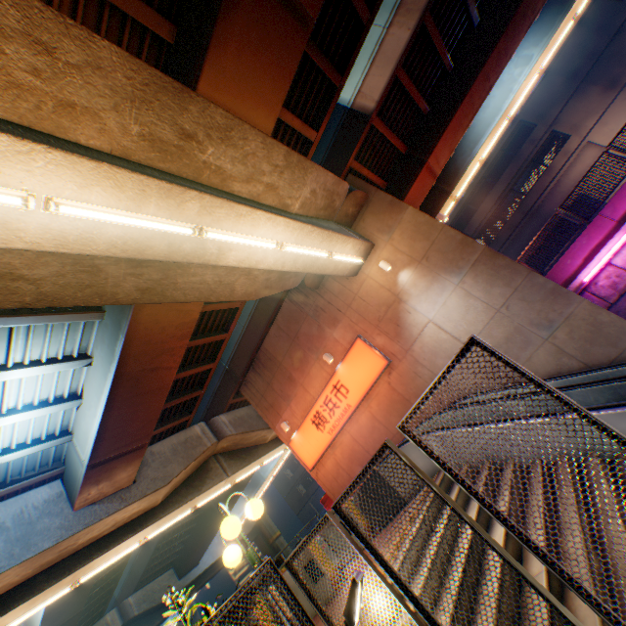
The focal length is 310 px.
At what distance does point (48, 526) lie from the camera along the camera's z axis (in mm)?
10602

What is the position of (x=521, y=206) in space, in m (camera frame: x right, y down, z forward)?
(20.02, -10.17, 30.00)

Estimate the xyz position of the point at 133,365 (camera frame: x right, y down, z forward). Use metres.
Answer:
(-5.26, 1.53, 9.18)

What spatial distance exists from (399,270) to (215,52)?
8465 mm

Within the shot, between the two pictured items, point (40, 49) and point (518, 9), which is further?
point (518, 9)

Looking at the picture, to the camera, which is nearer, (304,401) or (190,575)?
(304,401)

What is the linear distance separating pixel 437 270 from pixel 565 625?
9.75 metres

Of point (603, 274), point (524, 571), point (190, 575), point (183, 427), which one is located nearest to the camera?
point (524, 571)

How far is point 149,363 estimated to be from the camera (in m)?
9.58

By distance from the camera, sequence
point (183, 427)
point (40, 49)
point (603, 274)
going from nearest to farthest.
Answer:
point (40, 49) → point (603, 274) → point (183, 427)

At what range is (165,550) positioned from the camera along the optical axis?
84.2 feet

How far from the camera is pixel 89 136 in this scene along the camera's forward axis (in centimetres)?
469

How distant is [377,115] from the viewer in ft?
42.3

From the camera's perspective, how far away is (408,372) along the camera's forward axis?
38.8 feet

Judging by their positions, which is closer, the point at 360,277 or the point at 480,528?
the point at 480,528

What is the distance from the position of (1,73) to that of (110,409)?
8593 mm

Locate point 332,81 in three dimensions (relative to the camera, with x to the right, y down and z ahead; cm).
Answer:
(60, -732, 991)

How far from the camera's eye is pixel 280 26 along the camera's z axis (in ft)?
21.2

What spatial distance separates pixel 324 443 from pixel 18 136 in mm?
13579

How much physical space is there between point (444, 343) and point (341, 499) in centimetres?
869

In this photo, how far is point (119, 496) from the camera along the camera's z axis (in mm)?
12312

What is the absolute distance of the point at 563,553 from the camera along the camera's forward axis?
3820mm

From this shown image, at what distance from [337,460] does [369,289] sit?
768cm
